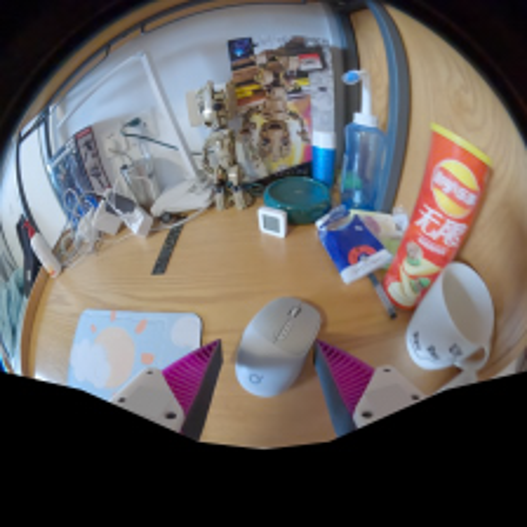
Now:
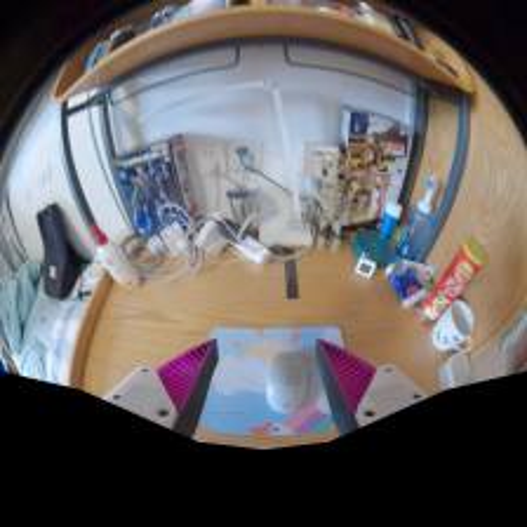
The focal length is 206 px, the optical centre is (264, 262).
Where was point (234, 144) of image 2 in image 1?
[128, 119]
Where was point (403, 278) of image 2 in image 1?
[342, 234]
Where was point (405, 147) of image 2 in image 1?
[322, 58]
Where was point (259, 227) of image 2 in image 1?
[158, 196]
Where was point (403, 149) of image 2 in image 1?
[318, 61]
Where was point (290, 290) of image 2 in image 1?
[159, 264]
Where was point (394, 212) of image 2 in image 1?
[325, 142]
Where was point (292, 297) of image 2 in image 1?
[158, 272]
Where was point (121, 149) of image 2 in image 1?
[57, 153]
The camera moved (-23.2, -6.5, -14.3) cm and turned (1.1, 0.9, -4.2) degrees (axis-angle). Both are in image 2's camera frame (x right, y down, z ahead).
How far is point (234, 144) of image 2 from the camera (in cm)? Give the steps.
In image 1: (128, 119)
Lens distortion: too large to triangulate
Estimated depth ~ 46.1 cm
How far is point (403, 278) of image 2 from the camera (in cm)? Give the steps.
In image 1: (342, 234)
Lens distortion: too large to triangulate
Estimated depth ~ 42.1 cm
